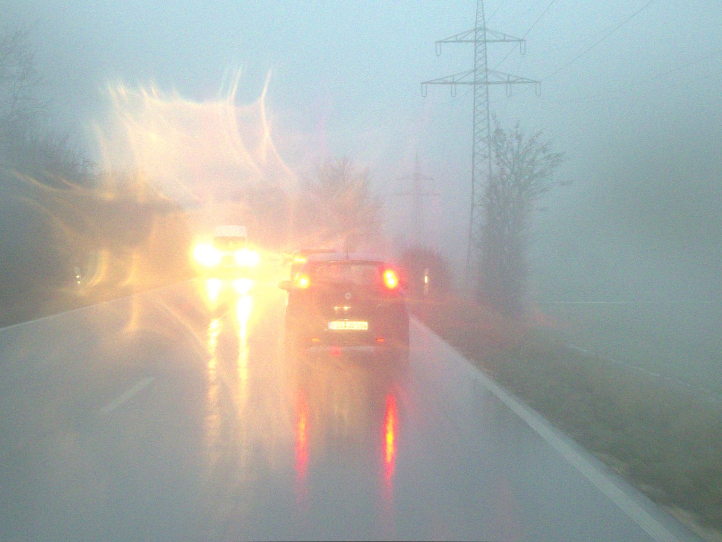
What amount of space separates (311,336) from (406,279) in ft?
4.75

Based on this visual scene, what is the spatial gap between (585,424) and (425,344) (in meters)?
6.40

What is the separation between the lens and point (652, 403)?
45.7 ft

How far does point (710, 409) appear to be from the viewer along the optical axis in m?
13.5

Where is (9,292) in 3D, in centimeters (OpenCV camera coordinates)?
(-1258, 76, 5534)

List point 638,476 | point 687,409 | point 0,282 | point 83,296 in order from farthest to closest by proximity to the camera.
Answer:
point 0,282 > point 83,296 > point 687,409 > point 638,476

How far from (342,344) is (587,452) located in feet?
26.9

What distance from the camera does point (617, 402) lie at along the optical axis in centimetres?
1470

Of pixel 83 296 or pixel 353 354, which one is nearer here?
pixel 353 354

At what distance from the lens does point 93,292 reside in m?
41.8

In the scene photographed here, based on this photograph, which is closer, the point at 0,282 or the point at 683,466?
the point at 683,466

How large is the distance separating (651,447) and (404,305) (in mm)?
8014

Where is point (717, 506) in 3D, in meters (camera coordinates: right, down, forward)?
(2.17, 1.42, 9.43)

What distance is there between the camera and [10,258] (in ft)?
182

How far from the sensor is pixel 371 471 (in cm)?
1944

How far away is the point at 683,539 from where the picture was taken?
8.29 m

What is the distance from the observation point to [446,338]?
63.9 ft

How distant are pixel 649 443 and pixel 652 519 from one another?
127 inches

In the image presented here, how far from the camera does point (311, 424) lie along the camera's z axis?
19460 millimetres

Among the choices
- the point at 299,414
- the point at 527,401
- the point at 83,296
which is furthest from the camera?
the point at 83,296

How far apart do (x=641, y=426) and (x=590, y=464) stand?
2498 mm

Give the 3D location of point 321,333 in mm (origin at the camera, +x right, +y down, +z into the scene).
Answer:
(-491, 784, 19585)

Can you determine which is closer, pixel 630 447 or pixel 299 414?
pixel 630 447
